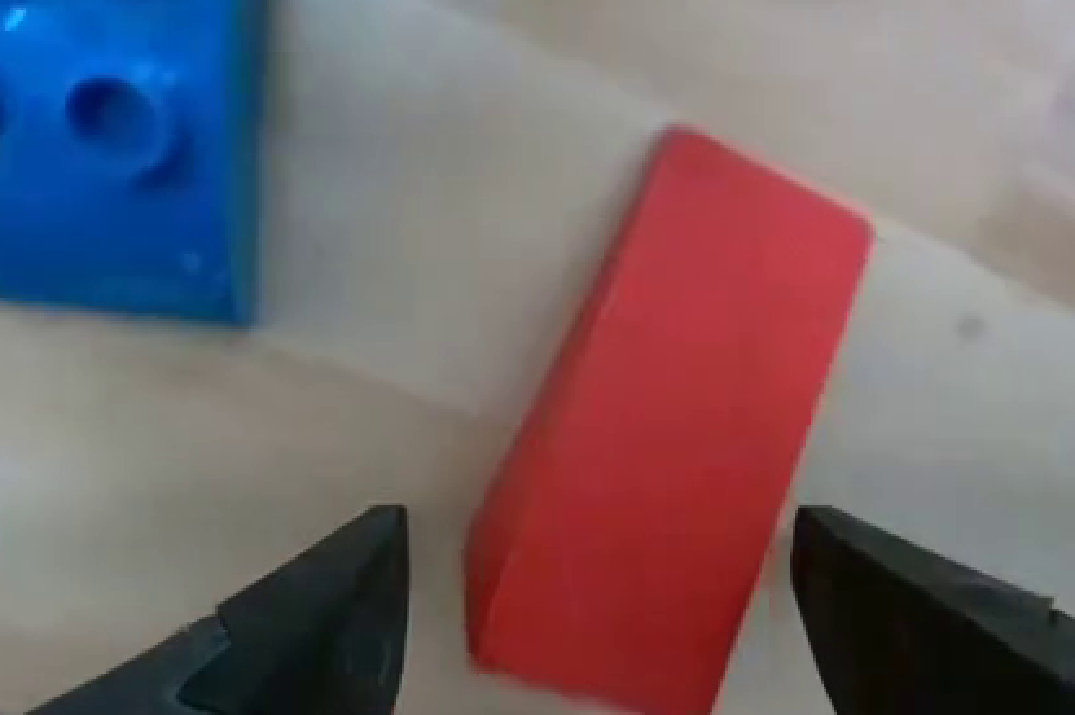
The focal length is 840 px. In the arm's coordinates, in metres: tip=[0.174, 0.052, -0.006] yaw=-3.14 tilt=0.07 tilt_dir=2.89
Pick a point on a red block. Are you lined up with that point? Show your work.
Red block: pixel (674, 428)
Where the gripper would land: (618, 541)
Offset right in the image: about 0.004 m
Offset up in the image: about 0.019 m
Image right, in the arm's axes = (cos(yaw), sin(yaw)) = (cos(-3.14), sin(-3.14)) = (-1.000, -0.002)
Image up, in the arm's axes = (-sin(yaw), cos(yaw)) = (0.002, -1.000)
Move = offset right * image right + offset up * image up = 0.004 * (-1.000, -0.002) + 0.019 * (0.002, -1.000) = (-0.004, -0.019) m
Target = tip + move = (0.174, 0.052) + (-0.004, -0.019) = (0.170, 0.033) m
Distance to move = sqrt((-0.004)^2 + (-0.019)^2) = 0.019 m
Lined up (within 0.02 m)? 0.019 < 0.02, so yes
